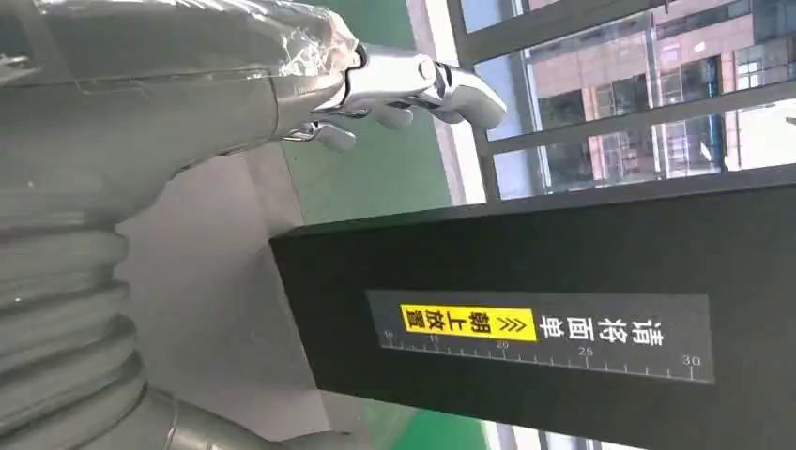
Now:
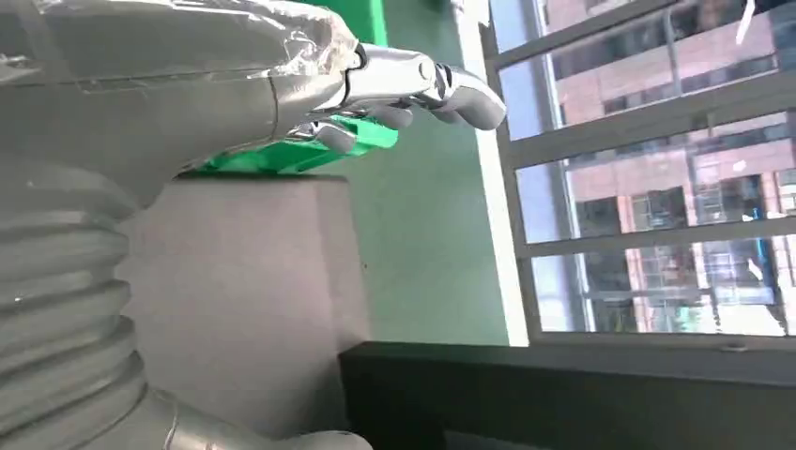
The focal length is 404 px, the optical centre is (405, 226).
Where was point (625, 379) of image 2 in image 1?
[506, 219]
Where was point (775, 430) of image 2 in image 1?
[617, 242]
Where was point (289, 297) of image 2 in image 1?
[207, 186]
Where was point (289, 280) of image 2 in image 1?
[205, 170]
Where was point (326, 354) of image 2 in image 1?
[255, 243]
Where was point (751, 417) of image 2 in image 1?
[601, 235]
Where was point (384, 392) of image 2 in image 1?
[312, 266]
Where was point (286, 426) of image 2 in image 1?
[222, 303]
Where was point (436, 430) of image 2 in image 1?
[359, 293]
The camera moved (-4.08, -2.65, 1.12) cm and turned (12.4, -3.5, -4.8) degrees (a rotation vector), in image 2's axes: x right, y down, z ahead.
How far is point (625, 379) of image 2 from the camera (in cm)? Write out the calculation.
Match in image 1: (506, 219)
Lens distortion: small
Without the rotation = (506, 219) rotated by (-12.4, 3.5, 4.8) degrees = (532, 318)
Disparity in x = 532 - 625 = -93 px
Pixels from centre = 532 - 405 = 127 px
Depth = (focal length · move right - pixels from centre · move ahead) / disparity = (404 · (-4.08) - 127 · 1.12) / (-93) = (-1648.32 - 142.24) / (-93) = -1790.56 / (-93) = 19.3 cm
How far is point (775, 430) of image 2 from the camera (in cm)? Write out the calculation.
Match in image 1: (617, 242)
Lens distortion: small
Without the rotation = (617, 242) rotated by (-12.4, 3.5, 4.8) degrees = (653, 354)
Disparity in x = 653 - 775 = -122 px
Pixels from centre = 653 - 405 = 248 px
Depth = (focal length · move right - pixels from centre · move ahead) / disparity = (404 · (-4.08) - 248 · 1.12) / (-122) = (-1648.32 - 277.76) / (-122) = -1926.08 / (-122) = 15.8 cm
